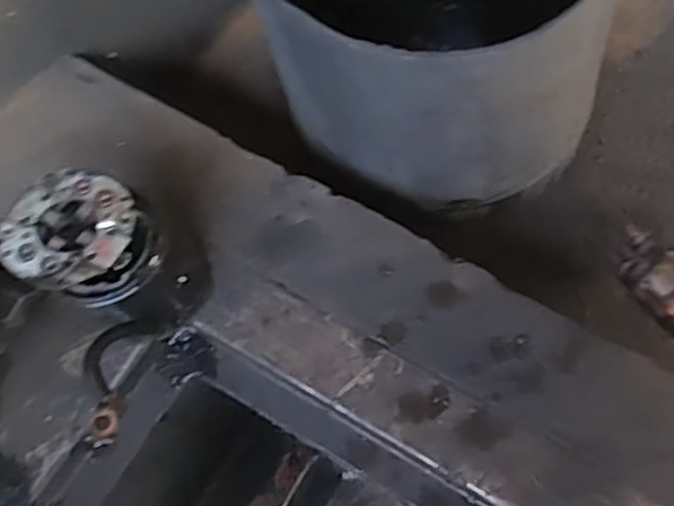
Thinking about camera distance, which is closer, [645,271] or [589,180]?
[645,271]

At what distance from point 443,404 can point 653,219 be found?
304 mm

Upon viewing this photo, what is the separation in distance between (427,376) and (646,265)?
0.199 metres

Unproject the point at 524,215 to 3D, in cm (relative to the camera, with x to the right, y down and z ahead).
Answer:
(17.8, -3.6, 62.8)

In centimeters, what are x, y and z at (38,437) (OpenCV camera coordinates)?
(-19.3, 11.7, 51.5)

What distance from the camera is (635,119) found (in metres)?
0.664

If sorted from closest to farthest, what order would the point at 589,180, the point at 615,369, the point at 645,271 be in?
the point at 615,369, the point at 645,271, the point at 589,180

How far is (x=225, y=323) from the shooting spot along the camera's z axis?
1.685 feet

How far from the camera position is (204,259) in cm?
53.2

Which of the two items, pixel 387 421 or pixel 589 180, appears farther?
pixel 589 180

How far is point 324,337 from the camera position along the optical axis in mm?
502

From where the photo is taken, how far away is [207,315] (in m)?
0.521

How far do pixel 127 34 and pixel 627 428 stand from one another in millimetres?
547

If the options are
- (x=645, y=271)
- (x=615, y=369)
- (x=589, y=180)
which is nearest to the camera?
(x=615, y=369)

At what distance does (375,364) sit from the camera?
0.489 meters

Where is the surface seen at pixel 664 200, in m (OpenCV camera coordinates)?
(0.318, -0.050, 0.626)

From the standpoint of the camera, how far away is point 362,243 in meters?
0.519

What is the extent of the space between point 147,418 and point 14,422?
83 millimetres

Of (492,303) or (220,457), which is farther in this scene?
(220,457)

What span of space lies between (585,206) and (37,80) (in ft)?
1.640

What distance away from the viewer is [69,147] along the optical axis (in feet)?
1.899

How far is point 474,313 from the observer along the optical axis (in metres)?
0.483

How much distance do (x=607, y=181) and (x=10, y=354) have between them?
1.706 feet
